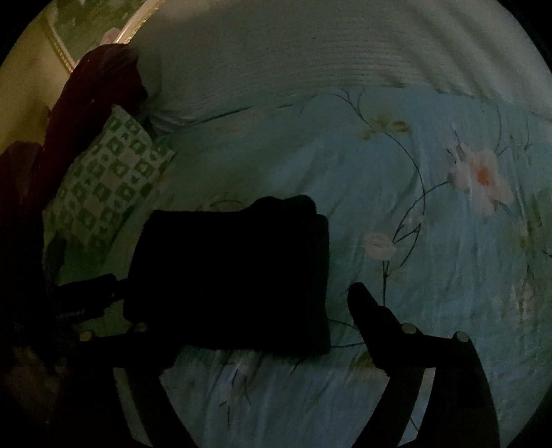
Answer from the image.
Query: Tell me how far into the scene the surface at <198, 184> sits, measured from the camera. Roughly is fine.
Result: 13 inches
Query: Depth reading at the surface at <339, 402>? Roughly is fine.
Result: 5 inches
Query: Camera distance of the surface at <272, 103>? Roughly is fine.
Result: 13 inches
